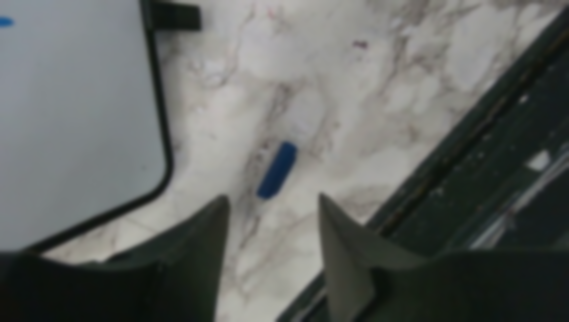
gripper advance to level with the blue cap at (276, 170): 44 millimeters
